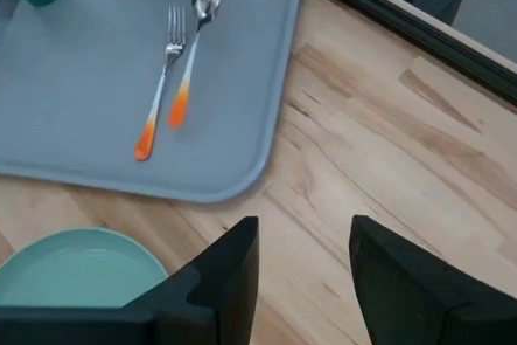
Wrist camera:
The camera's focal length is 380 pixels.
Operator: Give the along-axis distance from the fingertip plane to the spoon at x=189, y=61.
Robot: 40.6 cm
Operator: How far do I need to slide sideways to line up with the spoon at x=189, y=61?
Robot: 11.4 cm to the left
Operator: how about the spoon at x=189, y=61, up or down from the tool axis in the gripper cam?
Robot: Up
